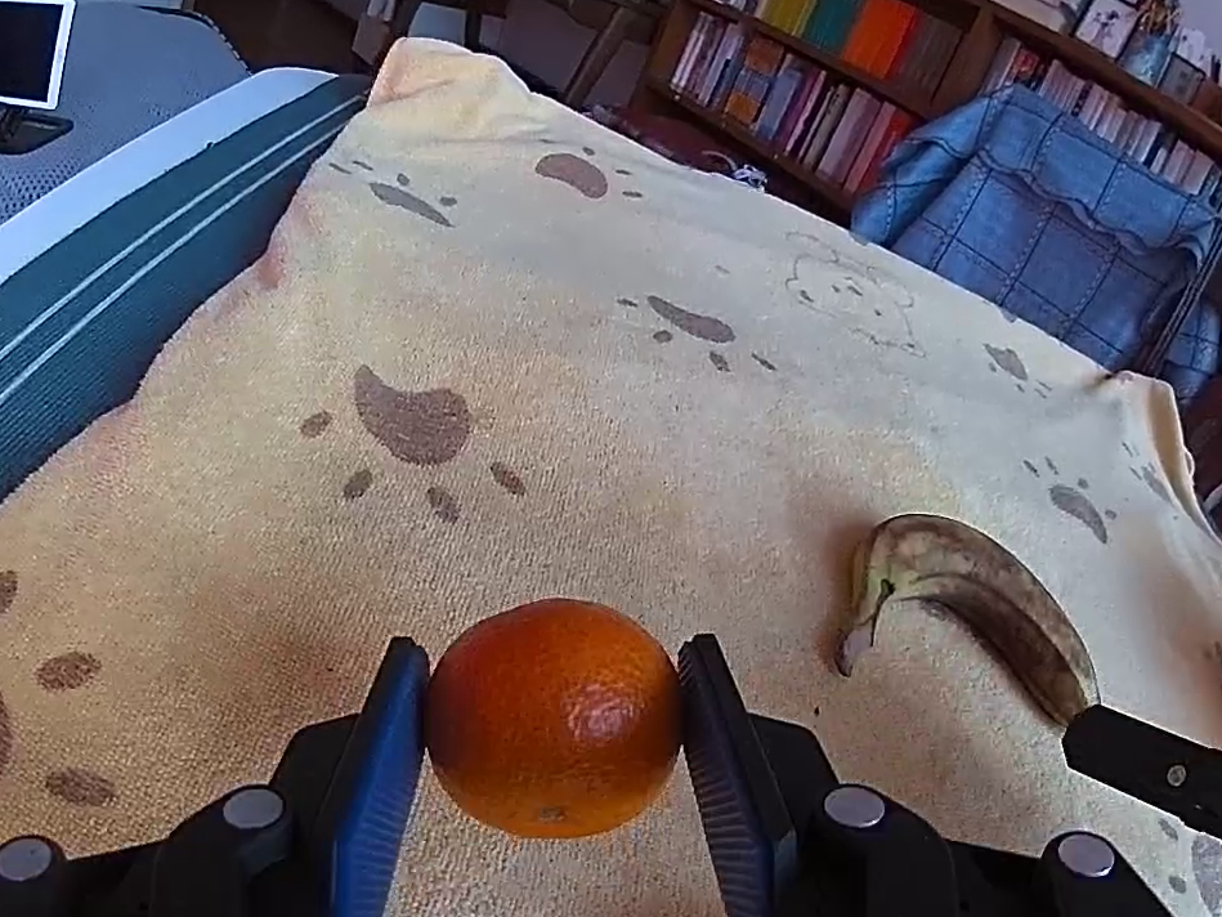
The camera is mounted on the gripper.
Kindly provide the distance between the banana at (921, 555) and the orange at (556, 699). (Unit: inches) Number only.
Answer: 7.9
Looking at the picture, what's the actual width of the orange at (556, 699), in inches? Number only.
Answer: 1.4
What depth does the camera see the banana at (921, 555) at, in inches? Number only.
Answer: 10.0
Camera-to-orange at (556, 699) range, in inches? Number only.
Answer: 3.9
